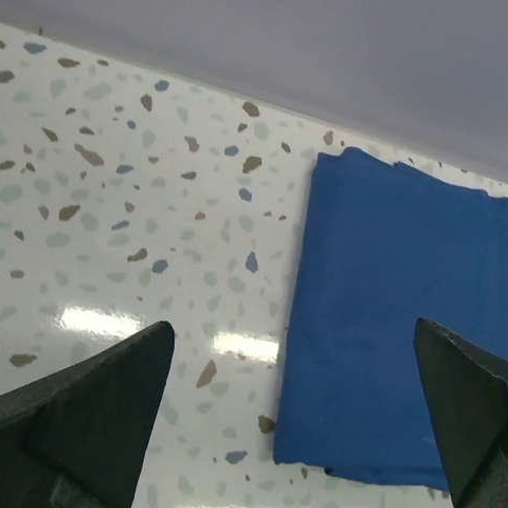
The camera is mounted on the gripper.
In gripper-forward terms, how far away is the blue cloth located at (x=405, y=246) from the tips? 22.6 cm.
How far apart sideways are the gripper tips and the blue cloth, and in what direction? Right 10.6 cm.
